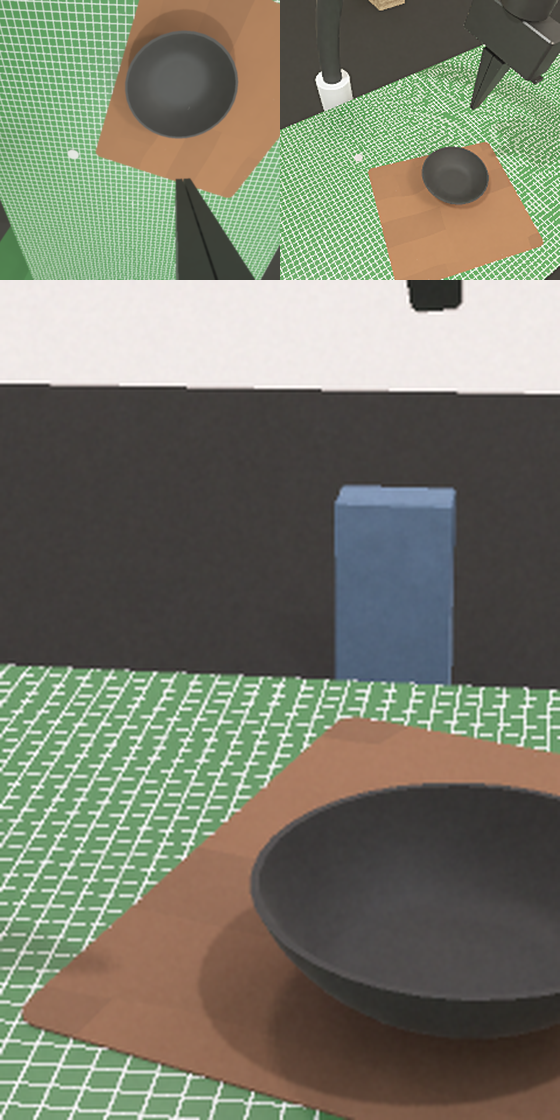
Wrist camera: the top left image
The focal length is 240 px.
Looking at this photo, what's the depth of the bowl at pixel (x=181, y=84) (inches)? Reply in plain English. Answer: Along the camera's viewing axis, the bowl at pixel (x=181, y=84) is 13.2 in out.
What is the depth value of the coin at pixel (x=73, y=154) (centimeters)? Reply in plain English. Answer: Seen from the camera, the coin at pixel (x=73, y=154) lies at a depth of 42.6 cm.
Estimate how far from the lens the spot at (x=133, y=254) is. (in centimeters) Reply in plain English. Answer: The spot at (x=133, y=254) sits 57.4 cm from the camera.
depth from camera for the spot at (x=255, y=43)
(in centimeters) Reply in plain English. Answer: The z-distance from the camera to the spot at (x=255, y=43) is 30.1 cm.
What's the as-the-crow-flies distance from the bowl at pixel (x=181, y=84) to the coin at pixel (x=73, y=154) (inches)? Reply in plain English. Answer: The straight-line distance between the bowl at pixel (x=181, y=84) and the coin at pixel (x=73, y=154) is 8.9 in.
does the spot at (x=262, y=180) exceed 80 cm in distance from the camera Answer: No
